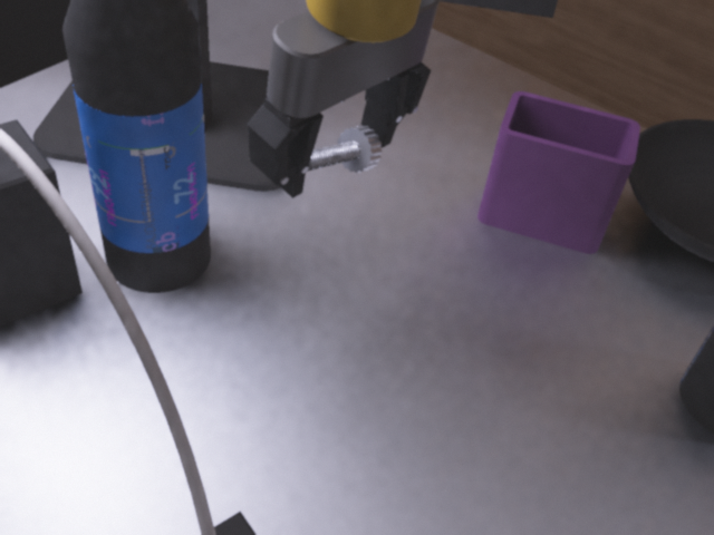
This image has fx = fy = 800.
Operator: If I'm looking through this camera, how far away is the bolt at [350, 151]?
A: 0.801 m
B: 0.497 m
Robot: B
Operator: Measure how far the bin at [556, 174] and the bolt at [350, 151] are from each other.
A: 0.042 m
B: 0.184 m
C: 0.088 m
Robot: B
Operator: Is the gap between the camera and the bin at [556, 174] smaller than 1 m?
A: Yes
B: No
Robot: A
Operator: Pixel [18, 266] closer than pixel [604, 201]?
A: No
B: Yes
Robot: B
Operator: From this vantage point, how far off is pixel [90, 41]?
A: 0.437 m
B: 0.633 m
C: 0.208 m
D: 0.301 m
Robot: A
